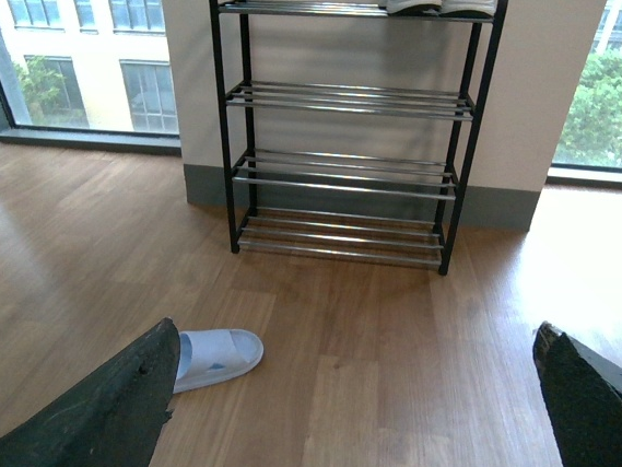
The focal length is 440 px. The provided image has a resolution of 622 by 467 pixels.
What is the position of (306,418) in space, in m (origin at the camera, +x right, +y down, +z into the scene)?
(-0.007, 0.280, 0.655)

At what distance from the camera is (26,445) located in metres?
0.062

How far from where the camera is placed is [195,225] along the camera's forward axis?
114.4 cm

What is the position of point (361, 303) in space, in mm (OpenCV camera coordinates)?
(101, 140, 873)

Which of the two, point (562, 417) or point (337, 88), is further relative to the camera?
point (337, 88)

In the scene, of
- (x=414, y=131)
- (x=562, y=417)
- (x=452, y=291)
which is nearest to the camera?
(x=562, y=417)

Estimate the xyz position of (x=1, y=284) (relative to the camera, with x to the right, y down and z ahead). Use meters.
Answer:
(-0.663, 0.110, 0.927)

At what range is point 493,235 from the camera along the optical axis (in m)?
1.094

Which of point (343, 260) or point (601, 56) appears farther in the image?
point (601, 56)

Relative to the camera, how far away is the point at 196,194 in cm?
126.6

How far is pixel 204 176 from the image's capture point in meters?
1.235

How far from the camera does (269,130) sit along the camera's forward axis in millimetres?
1170

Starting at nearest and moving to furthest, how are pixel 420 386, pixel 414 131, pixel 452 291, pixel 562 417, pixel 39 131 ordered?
pixel 562 417 < pixel 420 386 < pixel 452 291 < pixel 414 131 < pixel 39 131

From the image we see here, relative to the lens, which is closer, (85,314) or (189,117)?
(85,314)

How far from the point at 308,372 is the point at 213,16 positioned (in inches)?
25.58

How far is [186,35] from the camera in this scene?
1.053 m

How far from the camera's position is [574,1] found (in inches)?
34.82

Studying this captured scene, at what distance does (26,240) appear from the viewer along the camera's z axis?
3.559 feet

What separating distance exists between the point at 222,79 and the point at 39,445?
0.891 m

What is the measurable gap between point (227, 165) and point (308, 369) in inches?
19.26

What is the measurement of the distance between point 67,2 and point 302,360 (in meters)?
1.515

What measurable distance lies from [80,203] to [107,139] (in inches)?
18.81

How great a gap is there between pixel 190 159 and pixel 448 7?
31.22 inches
